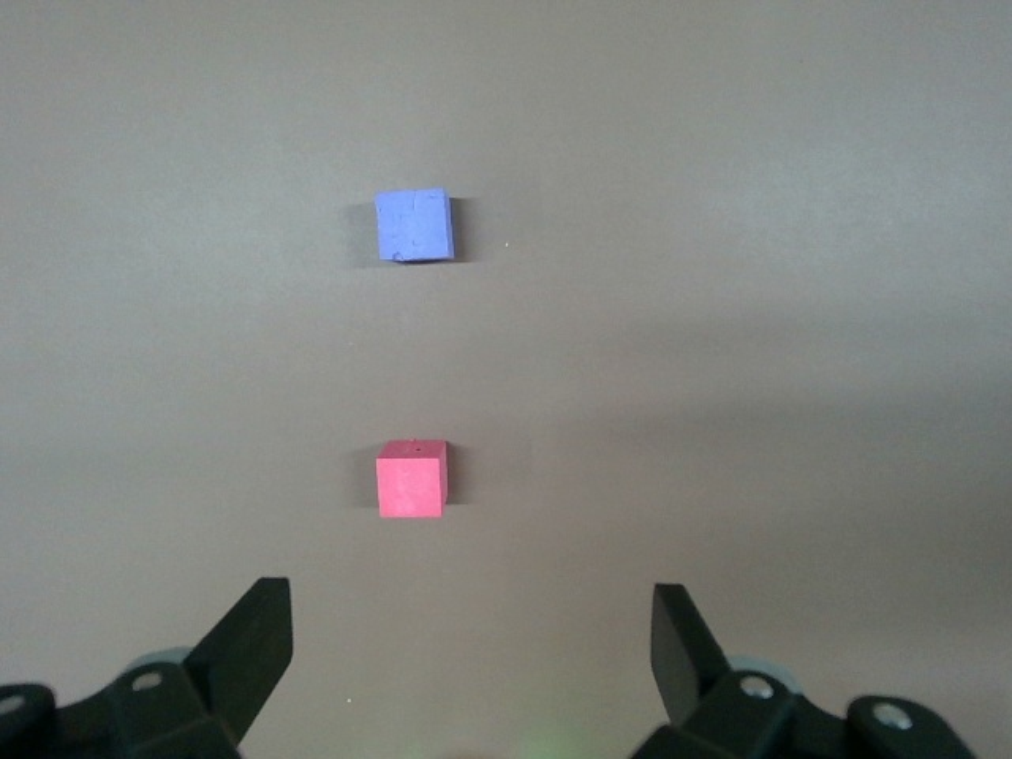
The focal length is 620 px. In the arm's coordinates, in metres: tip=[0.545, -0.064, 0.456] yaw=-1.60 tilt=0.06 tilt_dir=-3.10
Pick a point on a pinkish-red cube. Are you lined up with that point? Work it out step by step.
Pinkish-red cube: pixel (413, 479)
Going straight down, the gripper lands at: (499, 381)
Error right in the image ≈ -0.083 m
Error up in the image ≈ -0.084 m
Image right, in the arm's axes = (cos(yaw), sin(yaw)) = (cos(-1.60), sin(-1.60)) = (-0.029, -1.000)
Image up, in the arm's axes = (-sin(yaw), cos(yaw)) = (1.000, -0.029)
Move = error right × image right + error up × image up = -0.083 × (-0.029, -1.000) + (-0.084) × (1.000, -0.029) = (-0.082, 0.085) m
New position = tip + move = (0.545, -0.064) + (-0.082, 0.085) = (0.463, 0.021) m
Distance to move = √((-0.082)² + 0.085²) = 0.118 m
Lined up (within 0.02 m)? 0.118 ≥ 0.02, so no
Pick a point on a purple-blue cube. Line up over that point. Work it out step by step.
Purple-blue cube: pixel (415, 226)
Going straight down, the gripper lands at: (499, 381)
Error right in the image ≈ -0.070 m
Error up in the image ≈ 0.148 m
Image right, in the arm's axes = (cos(yaw), sin(yaw)) = (cos(-1.60), sin(-1.60)) = (-0.029, -1.000)
Image up, in the arm's axes = (-sin(yaw), cos(yaw)) = (1.000, -0.029)
Move = error right × image right + error up × image up = -0.070 × (-0.029, -1.000) + 0.148 × (1.000, -0.029) = (0.150, 0.066) m
New position = tip + move = (0.545, -0.064) + (0.150, 0.066) = (0.695, 0.002) m
Distance to move = √(0.150² + 0.066²) = 0.164 m
Already lined up (within 0.02 m)? 0.164 ≥ 0.02, so no
